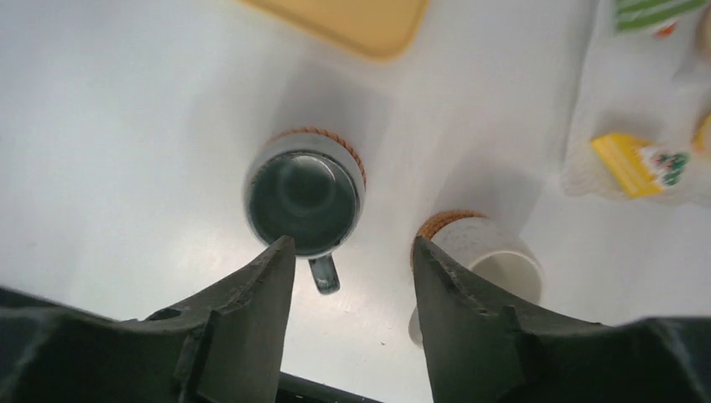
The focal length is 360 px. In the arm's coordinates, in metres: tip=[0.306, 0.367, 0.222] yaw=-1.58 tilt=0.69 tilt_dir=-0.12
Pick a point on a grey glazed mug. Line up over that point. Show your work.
Grey glazed mug: at (304, 184)
Spot straight below the gripper: (341, 193)
Offset right in the picture: about -0.026 m
Offset up in the picture: about 0.006 m
Picture right, in the arm's axes = (cos(yaw), sin(yaw)) = (cos(-1.58), sin(-1.58)) = (-0.009, -1.000)
Picture up, in the arm's axes = (-sin(yaw), cos(yaw)) = (1.000, -0.009)
Move = offset right * picture right + offset up * picture up = -0.026 * (-0.009, -1.000) + 0.006 * (1.000, -0.009) = (0.006, 0.026) m
New position = tip + move = (0.306, 0.367) + (0.006, 0.026) = (0.312, 0.393) m
Distance to move = sqrt(0.006^2 + 0.026^2) = 0.027 m
Lined up already (within 0.02 m)? 0.027 >= 0.02, so no
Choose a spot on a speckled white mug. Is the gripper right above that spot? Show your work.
Speckled white mug: at (485, 248)
Spot straight below the gripper: (341, 193)
Offset right in the picture: about 0.111 m
Offset up in the picture: about -0.047 m
Picture right, in the arm's axes = (cos(yaw), sin(yaw)) = (cos(-1.58), sin(-1.58)) = (-0.009, -1.000)
Picture up, in the arm's axes = (-sin(yaw), cos(yaw)) = (1.000, -0.009)
Move = offset right * picture right + offset up * picture up = 0.111 * (-0.009, -1.000) + (-0.047) * (1.000, -0.009) = (-0.048, -0.111) m
New position = tip + move = (0.306, 0.367) + (-0.048, -0.111) = (0.258, 0.256) m
Distance to move = sqrt((-0.048)^2 + (-0.111)^2) = 0.121 m
Lined up (within 0.02 m)? 0.121 >= 0.02, so no
